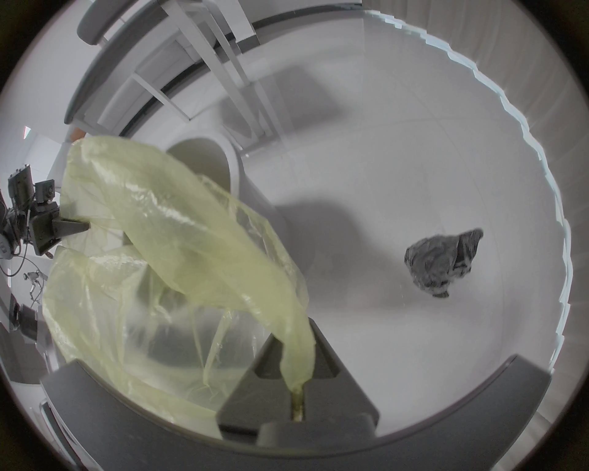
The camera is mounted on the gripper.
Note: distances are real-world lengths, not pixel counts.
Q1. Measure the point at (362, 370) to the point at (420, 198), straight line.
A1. 39.8 cm

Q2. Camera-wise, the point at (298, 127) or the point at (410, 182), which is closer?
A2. The point at (410, 182)

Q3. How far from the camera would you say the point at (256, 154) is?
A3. 41.2 cm

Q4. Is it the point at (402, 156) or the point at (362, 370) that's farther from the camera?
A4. The point at (402, 156)

